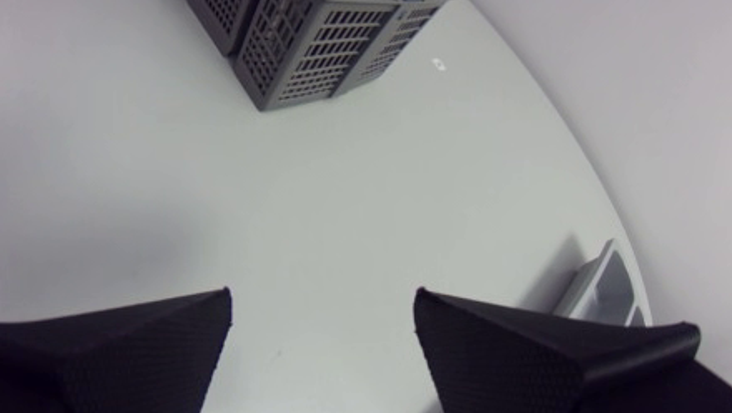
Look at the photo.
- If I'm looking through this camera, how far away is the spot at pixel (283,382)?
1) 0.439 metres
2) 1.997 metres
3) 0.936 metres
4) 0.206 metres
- 4) 0.206 metres
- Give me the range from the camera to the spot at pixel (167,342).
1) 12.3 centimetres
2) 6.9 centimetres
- 2) 6.9 centimetres
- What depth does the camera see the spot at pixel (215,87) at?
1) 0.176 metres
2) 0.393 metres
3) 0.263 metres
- 3) 0.263 metres
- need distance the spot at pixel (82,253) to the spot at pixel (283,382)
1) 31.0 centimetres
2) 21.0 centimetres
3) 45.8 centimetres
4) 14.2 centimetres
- 4) 14.2 centimetres
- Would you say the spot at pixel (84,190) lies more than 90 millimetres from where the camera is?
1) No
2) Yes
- 2) Yes
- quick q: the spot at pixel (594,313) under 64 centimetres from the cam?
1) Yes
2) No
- 1) Yes
